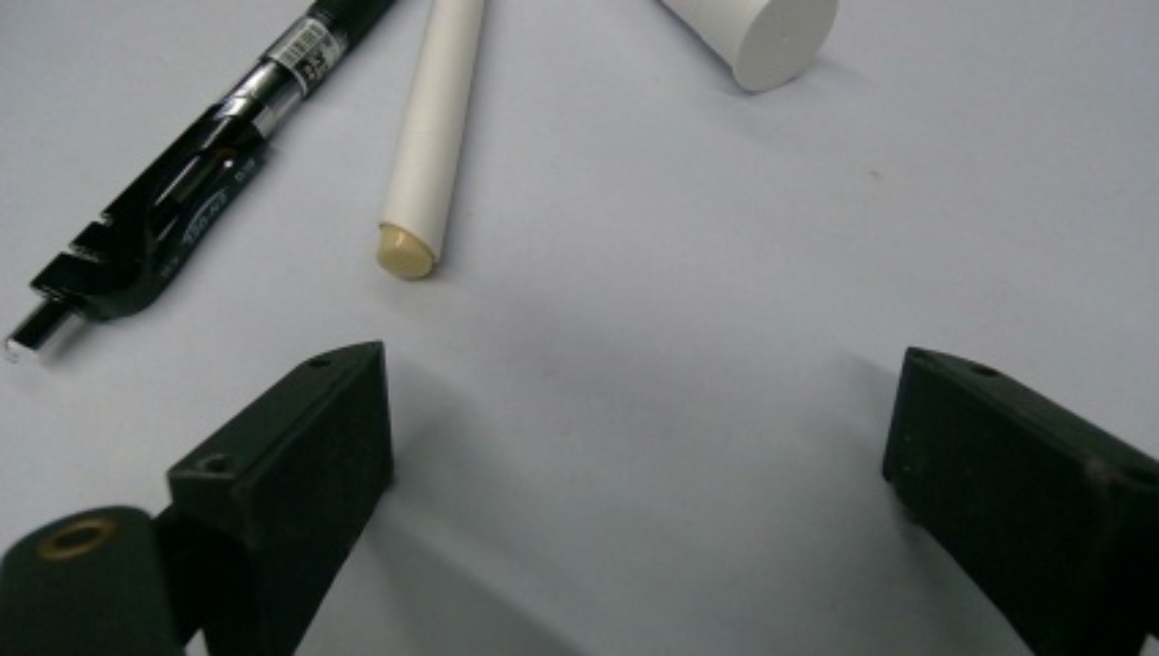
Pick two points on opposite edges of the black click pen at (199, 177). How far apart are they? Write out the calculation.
True size ≈ 1.5 cm
Opposite edges: (170, 148), (226, 204)
Size in pixels = √((226 - 170)² + (204 - 148)²) = 79 px
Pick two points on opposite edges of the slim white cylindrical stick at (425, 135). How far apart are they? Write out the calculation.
True size ≈ 1.2 cm
Opposite edges: (401, 131), (460, 143)
Size in pixels = √((460 - 401)² + (143 - 131)²) = 60 px
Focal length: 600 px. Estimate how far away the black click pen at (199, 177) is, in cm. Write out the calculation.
Distance = focal length × true size / size in pixels = 600 × 1.5 / 79 = 11.4 cm
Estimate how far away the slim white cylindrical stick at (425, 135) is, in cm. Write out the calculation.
Distance = focal length × true size / size in pixels = 600 × 1.2 / 60 = 12.0 cm
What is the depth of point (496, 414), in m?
0.10
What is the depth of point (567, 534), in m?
0.10
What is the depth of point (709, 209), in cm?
12.7
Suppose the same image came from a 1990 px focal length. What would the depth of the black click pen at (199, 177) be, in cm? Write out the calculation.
Distance = focal length × true size / size in pixels = 1990 × 1.5 / 79 = 37.8 cm
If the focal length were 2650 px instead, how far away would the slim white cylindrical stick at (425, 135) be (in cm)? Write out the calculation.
Distance = focal length × true size / size in pixels = 2650 × 1.2 / 60 = 53.0 cm
